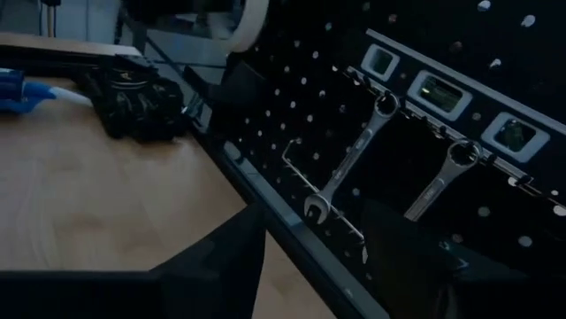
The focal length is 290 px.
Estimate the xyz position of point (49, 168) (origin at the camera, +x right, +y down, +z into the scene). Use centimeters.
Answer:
(-28.4, 0.9, 34.2)

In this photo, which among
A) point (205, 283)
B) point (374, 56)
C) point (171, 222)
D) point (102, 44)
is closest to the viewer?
point (205, 283)

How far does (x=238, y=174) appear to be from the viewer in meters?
0.434

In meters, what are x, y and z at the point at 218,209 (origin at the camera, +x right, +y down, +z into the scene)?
(-0.089, 0.065, 0.386)

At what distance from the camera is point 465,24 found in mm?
227

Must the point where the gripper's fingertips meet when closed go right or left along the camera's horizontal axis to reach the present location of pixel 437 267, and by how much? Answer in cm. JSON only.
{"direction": "right", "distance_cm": 2.2}

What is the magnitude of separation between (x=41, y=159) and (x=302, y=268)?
346 mm

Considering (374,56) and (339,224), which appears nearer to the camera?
(374,56)

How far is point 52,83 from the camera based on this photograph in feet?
1.563

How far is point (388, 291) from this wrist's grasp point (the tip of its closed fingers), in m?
0.038

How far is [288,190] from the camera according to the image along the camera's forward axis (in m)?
0.378

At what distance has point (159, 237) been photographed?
12.62 inches

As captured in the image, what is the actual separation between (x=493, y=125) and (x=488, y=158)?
0.023 m

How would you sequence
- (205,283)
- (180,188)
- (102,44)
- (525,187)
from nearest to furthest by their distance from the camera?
(205,283) < (525,187) < (180,188) < (102,44)

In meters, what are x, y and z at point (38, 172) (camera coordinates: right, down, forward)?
(-0.289, 0.013, 0.332)

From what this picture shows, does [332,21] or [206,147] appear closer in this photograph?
[332,21]

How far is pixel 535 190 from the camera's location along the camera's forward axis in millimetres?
198

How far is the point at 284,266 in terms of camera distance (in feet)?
1.143

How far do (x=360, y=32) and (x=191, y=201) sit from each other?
11.21 inches

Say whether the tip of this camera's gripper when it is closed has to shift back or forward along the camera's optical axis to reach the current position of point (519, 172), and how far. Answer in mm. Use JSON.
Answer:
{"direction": "forward", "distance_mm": 85}

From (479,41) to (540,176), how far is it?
4.38 inches

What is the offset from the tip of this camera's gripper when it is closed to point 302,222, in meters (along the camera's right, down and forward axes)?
(0.012, 0.060, 0.257)

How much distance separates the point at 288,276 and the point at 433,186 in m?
0.197

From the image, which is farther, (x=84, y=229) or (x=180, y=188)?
(x=180, y=188)

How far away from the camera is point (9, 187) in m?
0.305

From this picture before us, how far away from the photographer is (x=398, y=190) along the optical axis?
0.279 m

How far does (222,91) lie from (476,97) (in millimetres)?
273
